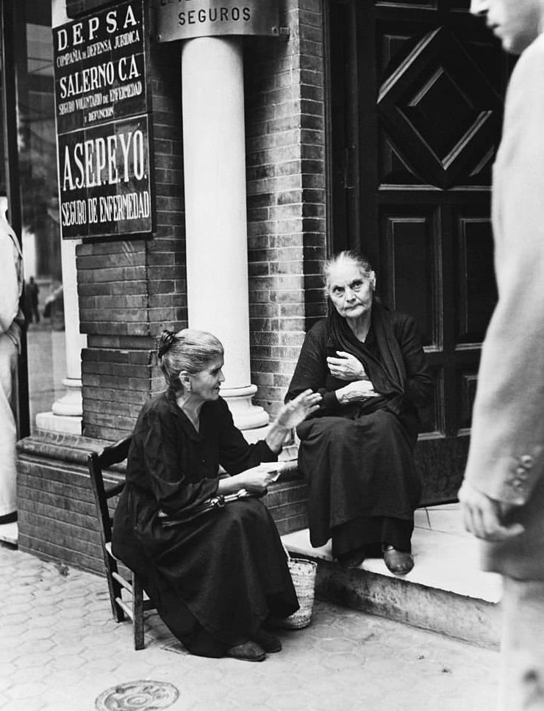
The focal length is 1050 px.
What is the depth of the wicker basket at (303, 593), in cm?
476.6
